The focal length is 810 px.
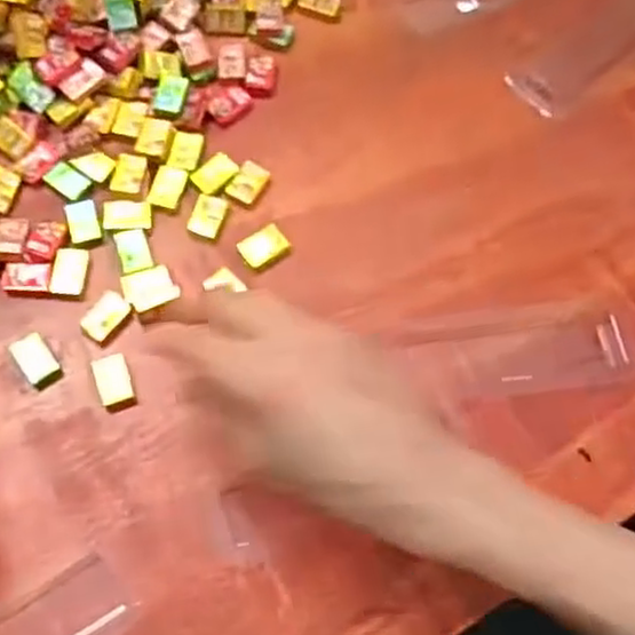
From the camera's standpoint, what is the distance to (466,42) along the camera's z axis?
0.530 meters

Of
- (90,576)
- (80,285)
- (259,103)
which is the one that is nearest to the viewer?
(90,576)

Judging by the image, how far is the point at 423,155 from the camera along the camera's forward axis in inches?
19.23

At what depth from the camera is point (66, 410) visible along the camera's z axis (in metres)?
0.413

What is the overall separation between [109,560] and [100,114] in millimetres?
254

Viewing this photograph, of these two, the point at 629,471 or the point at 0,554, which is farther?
the point at 629,471

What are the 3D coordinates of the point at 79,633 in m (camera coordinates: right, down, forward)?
(-0.111, 0.147, 0.374)

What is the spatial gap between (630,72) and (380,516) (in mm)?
361

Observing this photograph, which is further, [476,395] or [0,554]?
[476,395]

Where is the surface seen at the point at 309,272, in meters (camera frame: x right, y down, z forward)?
(-0.005, -0.025, 0.445)

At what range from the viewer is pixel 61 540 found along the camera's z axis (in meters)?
0.388

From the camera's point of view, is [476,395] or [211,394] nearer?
[211,394]

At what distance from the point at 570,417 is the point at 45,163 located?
32.3cm

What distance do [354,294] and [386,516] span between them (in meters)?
0.161

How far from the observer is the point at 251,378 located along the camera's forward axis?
30.7 centimetres

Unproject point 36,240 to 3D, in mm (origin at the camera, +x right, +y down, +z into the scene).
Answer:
(-156, -42, 434)

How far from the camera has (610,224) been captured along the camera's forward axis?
0.484m

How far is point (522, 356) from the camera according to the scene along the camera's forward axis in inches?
17.58

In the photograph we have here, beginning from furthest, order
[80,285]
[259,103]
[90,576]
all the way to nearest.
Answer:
1. [259,103]
2. [80,285]
3. [90,576]

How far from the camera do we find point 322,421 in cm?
30.3

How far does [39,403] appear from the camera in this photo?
1.352 ft

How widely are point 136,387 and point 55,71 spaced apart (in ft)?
0.637

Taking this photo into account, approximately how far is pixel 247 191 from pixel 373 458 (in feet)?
0.697
